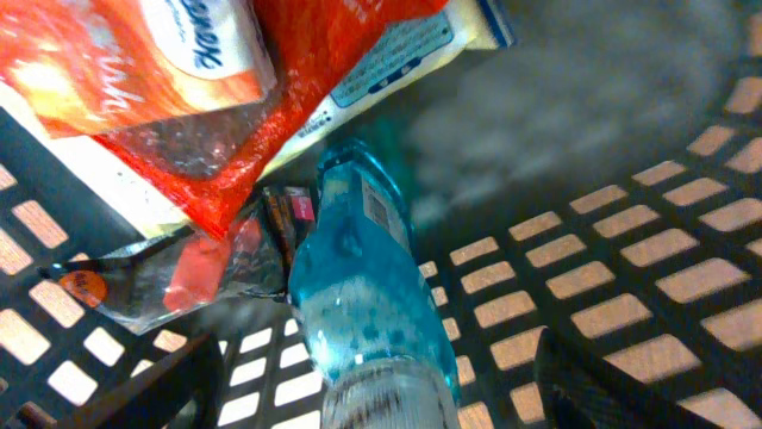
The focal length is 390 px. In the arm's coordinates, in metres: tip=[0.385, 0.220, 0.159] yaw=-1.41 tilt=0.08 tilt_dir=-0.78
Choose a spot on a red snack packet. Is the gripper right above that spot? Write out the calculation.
Red snack packet: at (324, 31)
Spot straight below the gripper: (375, 319)
Error right in the picture ≈ -0.014 m
Error up in the picture ≈ 0.073 m
Picture right, in the arm's axes = (cos(yaw), sin(yaw)) = (cos(-1.41), sin(-1.41)) = (0.160, -0.987)
Picture up, in the arm's axes = (-sin(yaw), cos(yaw)) = (0.987, 0.160)
Move = error right × picture right + error up × picture up = -0.014 × (0.160, -0.987) + 0.073 × (0.987, 0.160) = (0.070, 0.025) m
Target = tip + move = (0.385, 0.220) + (0.070, 0.025) = (0.455, 0.245) m
Length of the move = √(0.070² + 0.025²) = 0.074 m
Lined up (within 0.02 m)? 0.074 ≥ 0.02, so no
